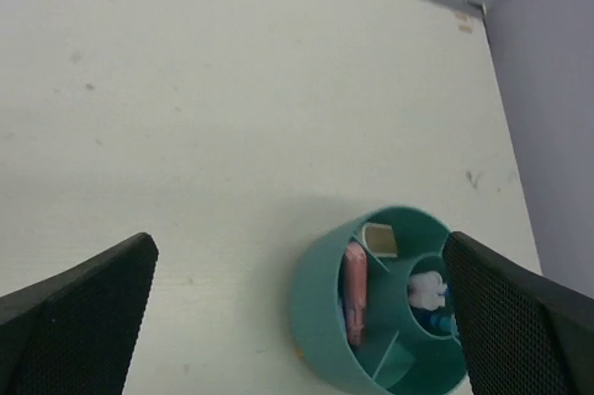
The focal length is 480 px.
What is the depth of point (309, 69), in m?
0.521
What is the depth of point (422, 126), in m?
0.591
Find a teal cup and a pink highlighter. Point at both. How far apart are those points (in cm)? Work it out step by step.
Teal cup: pixel (404, 362), depth ≈ 42.9 cm
Pink highlighter: pixel (355, 260), depth ≈ 35.8 cm
Difference across the image ≈ 11.3 cm
Depth difference = 42.9 − 35.8 = 7.1 cm
Distance = √(difference across the image² + depth difference²) = √(11.3² + 7.1²) = 13.3 cm
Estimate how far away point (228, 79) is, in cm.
46.2
